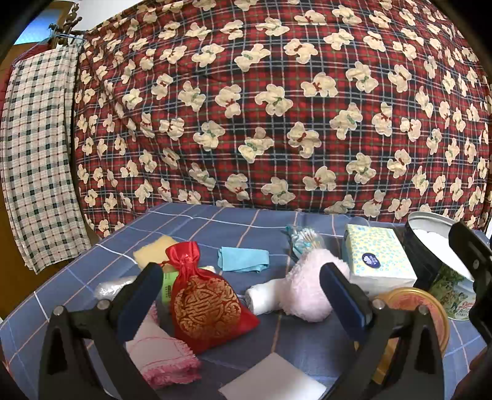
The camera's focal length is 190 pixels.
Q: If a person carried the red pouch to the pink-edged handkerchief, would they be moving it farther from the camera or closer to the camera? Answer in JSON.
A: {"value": "closer"}
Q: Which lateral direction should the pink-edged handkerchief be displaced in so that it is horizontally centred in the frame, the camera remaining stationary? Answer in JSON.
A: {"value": "right"}
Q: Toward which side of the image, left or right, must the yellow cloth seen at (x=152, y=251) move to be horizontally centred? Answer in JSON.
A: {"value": "right"}
